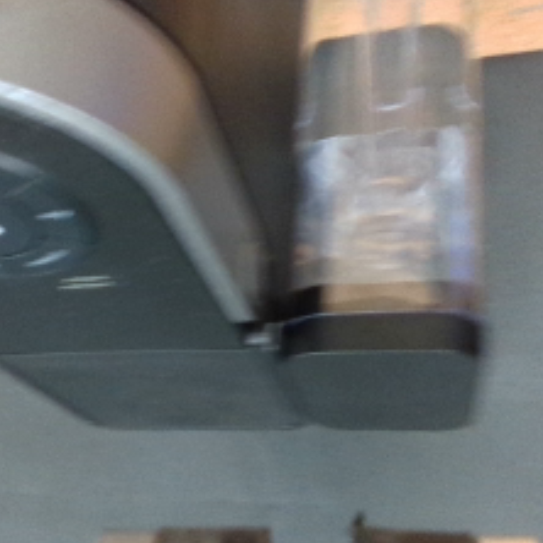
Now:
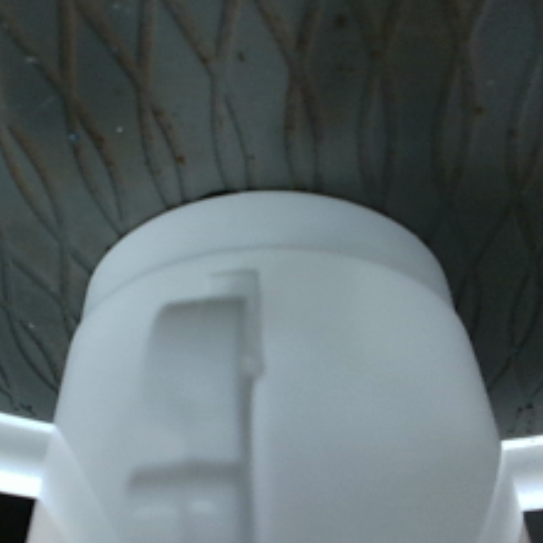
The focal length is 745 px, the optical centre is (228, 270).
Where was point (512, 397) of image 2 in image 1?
out of view
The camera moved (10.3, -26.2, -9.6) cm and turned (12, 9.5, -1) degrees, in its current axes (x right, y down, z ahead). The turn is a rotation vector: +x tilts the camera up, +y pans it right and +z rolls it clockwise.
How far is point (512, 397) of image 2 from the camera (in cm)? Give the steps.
Match in image 1: out of view, so can't triangulate
Estimated depth ≈ 15.4 cm
